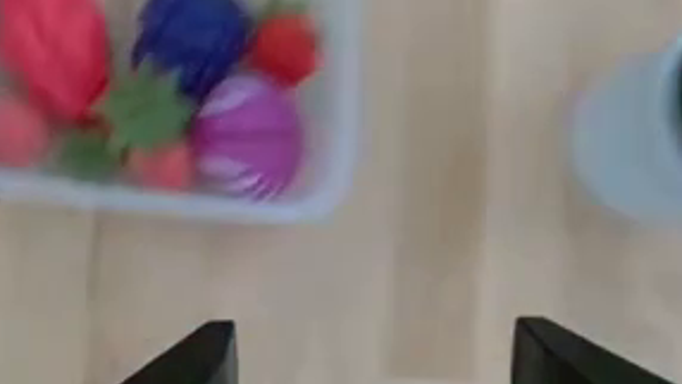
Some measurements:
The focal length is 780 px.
### Which object lies further away from the lens, the surface at (263,84) or the surface at (540,82)?
the surface at (540,82)

### From this vantage point, how far off is the surface at (401,194) (mm)?
approx. 385 mm

### Depth to the surface at (296,296), please. Use mm.
approx. 360 mm

### How far does the camera sit from the surface at (327,120) (mm)?
approx. 333 mm

### Give the depth of the surface at (513,17) relative to the camera. Use mm.
approx. 419 mm

